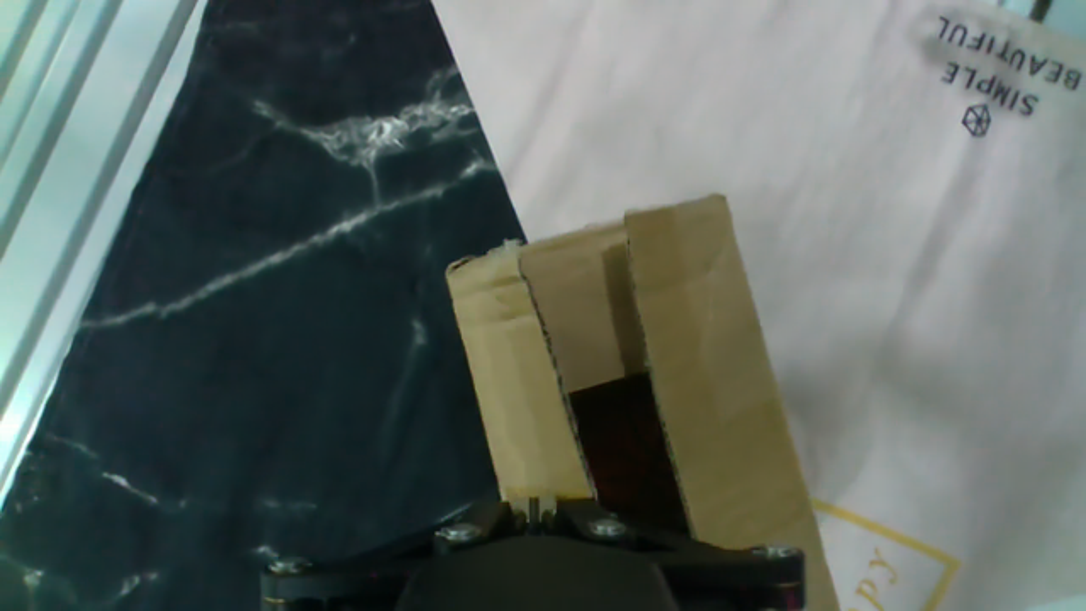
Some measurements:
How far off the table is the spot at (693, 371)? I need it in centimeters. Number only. 15.9
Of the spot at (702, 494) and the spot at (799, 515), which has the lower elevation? spot at (799, 515)
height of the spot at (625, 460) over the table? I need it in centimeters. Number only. 6.0
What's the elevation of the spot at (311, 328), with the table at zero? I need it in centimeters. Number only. 0.0
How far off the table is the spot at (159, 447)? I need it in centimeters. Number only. 0.0
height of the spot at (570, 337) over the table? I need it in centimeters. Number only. 14.3
